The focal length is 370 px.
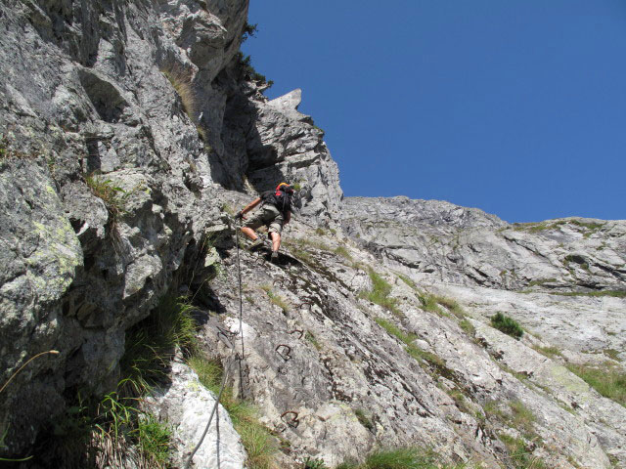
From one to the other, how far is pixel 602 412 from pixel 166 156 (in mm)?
13506

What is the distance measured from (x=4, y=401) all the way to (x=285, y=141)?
1110 inches

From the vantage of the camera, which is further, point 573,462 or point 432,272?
point 432,272

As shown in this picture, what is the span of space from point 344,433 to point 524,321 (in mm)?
19157

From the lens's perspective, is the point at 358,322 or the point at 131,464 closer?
the point at 131,464

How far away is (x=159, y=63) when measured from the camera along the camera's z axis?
41.1 ft

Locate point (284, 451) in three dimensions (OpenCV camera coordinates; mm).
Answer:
(-335, 2526, 4348)

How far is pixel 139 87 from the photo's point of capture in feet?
28.9

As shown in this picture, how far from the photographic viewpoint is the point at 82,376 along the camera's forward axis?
330 cm

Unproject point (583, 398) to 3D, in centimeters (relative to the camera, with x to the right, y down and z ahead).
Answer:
(813, 492, 1126)

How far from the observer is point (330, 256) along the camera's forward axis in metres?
14.2

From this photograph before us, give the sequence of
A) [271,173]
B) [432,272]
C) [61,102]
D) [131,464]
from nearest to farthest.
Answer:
[131,464] → [61,102] → [271,173] → [432,272]

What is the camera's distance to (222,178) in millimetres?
21641

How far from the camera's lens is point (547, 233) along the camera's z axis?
164 feet

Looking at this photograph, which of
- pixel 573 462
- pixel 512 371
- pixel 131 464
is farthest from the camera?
pixel 512 371

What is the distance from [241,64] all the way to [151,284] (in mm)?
30817

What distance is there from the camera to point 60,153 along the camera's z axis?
3730 mm

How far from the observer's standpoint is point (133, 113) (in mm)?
6164

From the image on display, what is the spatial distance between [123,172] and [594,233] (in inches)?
2244

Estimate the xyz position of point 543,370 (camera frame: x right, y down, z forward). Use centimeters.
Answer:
(742, 439, 1206)

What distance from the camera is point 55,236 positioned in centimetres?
296

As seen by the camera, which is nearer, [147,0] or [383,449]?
[383,449]

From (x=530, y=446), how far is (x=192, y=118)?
1250 centimetres
